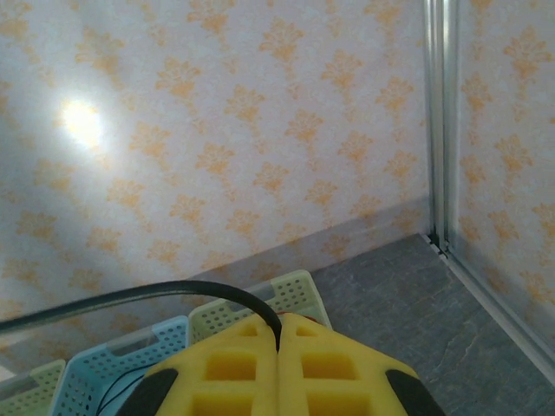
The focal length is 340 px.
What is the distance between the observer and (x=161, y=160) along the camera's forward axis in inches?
19.24

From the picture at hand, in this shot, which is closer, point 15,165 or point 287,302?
point 15,165

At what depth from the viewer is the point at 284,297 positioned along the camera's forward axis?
1.863 ft

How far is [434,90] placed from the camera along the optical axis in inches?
19.42

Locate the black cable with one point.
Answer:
[130,299]

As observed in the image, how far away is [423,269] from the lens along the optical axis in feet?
1.93

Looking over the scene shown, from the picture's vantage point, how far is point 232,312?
0.56 m

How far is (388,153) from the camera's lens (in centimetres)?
56.0

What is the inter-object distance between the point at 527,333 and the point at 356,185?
0.34m

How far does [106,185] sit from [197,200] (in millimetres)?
132

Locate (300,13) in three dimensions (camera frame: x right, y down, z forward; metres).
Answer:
(0.024, -0.240, 0.421)

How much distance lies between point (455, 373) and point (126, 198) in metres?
0.53

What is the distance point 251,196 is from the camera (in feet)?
1.81

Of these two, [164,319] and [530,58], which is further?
[164,319]

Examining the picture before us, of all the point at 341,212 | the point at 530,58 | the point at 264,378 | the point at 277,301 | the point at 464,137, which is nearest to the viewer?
the point at 264,378

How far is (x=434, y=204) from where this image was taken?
0.62 meters

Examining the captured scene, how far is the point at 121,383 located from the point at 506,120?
702mm

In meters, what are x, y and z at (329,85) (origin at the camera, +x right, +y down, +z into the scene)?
(0.069, -0.170, 0.479)
